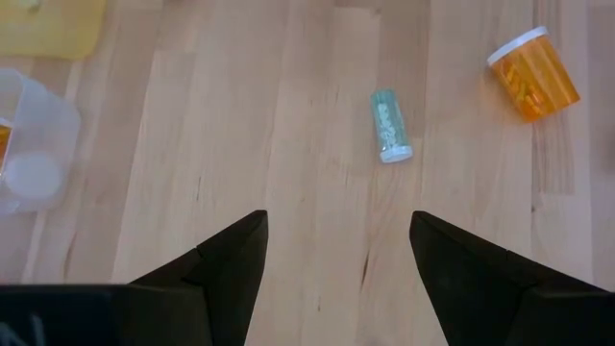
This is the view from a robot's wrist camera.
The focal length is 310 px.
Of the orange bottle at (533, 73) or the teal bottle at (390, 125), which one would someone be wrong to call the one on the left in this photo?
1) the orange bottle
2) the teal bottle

1)

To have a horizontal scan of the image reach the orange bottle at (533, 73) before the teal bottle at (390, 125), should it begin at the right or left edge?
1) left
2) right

2)

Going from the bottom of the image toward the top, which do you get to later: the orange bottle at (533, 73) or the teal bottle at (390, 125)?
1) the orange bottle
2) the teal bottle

1)

